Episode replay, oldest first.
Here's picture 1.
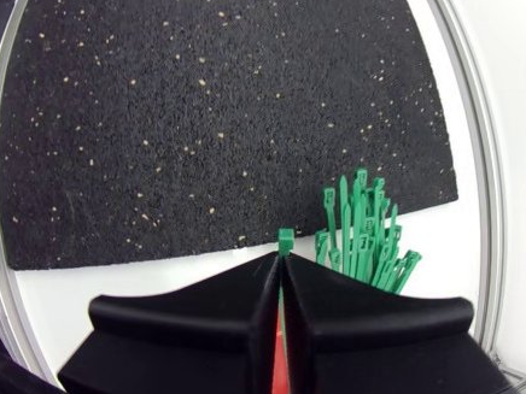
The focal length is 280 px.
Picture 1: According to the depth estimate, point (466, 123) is 0.352 meters from the camera.
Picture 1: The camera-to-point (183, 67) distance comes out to 0.247 meters.
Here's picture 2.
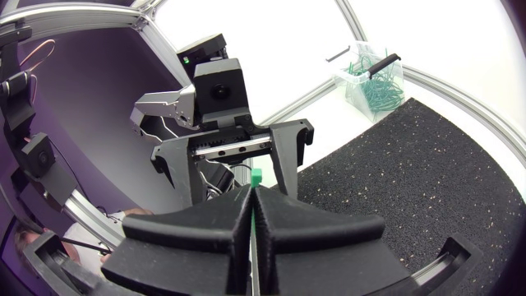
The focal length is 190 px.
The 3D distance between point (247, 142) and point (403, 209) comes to 0.326 meters.
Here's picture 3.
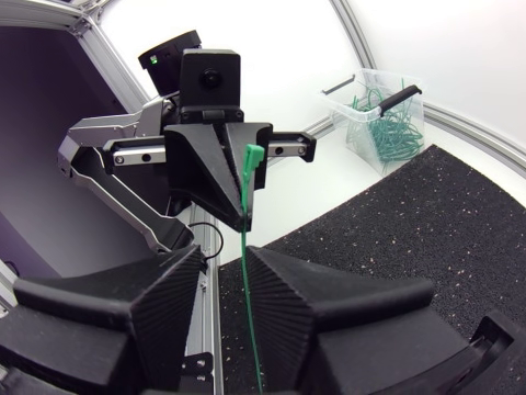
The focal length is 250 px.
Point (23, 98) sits 1.036 meters from the camera.
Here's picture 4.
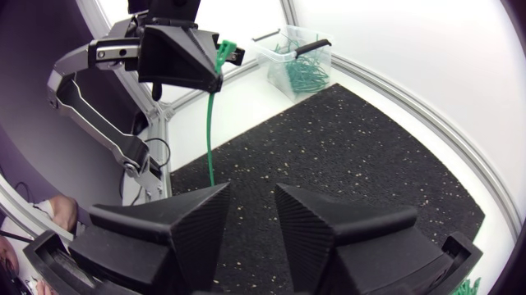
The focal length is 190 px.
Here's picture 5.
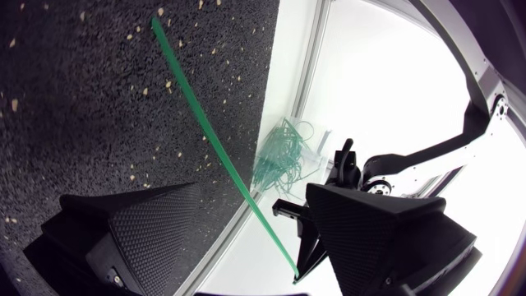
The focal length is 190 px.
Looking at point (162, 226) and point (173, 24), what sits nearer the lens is point (162, 226).
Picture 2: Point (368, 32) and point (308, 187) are 0.691 meters apart.
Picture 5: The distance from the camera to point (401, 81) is 0.482 meters.
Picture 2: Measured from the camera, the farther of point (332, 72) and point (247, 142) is point (332, 72).
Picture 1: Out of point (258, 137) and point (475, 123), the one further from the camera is point (475, 123).
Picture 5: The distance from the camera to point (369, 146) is 0.678 meters.
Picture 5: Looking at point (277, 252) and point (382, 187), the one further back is point (277, 252).
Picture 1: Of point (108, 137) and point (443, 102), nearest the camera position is point (108, 137).
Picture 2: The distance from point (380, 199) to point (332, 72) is 0.392 meters.
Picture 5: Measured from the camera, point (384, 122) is 0.592 meters away.
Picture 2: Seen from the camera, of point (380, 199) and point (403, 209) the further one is point (380, 199).
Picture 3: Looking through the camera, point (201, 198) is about 0.145 meters away.
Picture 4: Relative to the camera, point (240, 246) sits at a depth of 0.308 meters.
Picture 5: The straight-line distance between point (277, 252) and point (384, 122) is 0.613 meters.
